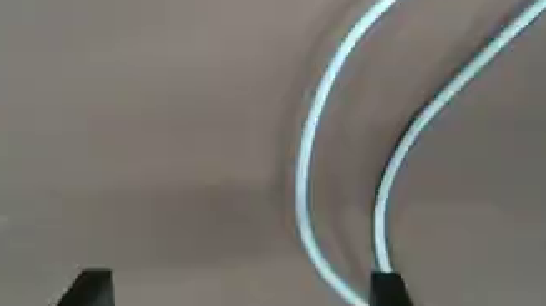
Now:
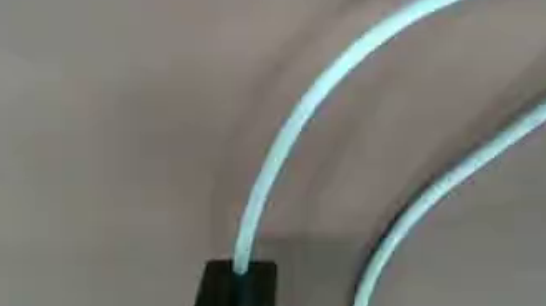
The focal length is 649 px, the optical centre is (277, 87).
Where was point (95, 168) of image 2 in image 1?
[156, 121]
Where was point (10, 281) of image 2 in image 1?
[95, 215]
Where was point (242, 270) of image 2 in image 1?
on the gripper
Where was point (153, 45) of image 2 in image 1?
[195, 24]
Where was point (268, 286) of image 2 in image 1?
on the gripper
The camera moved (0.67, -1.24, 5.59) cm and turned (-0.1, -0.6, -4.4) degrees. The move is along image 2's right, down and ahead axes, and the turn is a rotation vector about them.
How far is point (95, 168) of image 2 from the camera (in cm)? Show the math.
In image 1: (156, 121)
Lens distortion: small
With the camera's turn undone = (156, 121) rotated by (0.1, 0.6, 4.4) degrees = (161, 111)
Disparity in x = 161 - 95 = 66 px
Pixels from centre = 161 - 277 = -116 px
Depth = (focal length × move right - pixels from centre × move ahead) / disparity = (649 × 0.67 - (-116) × 5.59) / 66 = (434.83 - (-648.44)) / 66 = 1083.27 / 66 = 16.4 cm
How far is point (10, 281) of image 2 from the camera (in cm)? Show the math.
In image 1: (95, 215)
Lens distortion: small
With the camera's turn undone = (95, 215) rotated by (0.1, 0.6, 4.4) degrees = (93, 199)
Disparity in x = 93 - 10 = 83 px
Pixels from centre = 93 - 277 = -184 px
Depth = (focal length × move right - pixels from centre × move ahead) / disparity = (649 × 0.67 - (-184) × 5.59) / 83 = (434.83 - (-1028.56)) / 83 = 1463.39 / 83 = 17.6 cm
